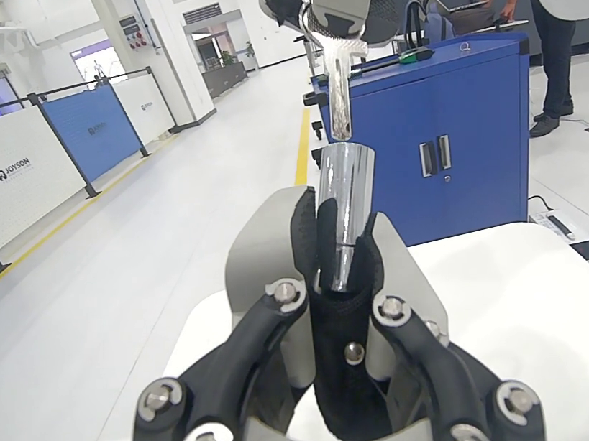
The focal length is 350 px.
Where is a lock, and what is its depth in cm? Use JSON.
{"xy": [346, 212], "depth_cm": 11.6}
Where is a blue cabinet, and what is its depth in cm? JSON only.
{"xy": [468, 138], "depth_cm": 107.7}
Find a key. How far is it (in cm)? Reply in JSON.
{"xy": [340, 89], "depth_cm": 13.5}
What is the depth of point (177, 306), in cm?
164.8
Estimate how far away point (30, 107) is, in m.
3.23
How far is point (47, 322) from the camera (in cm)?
180.2
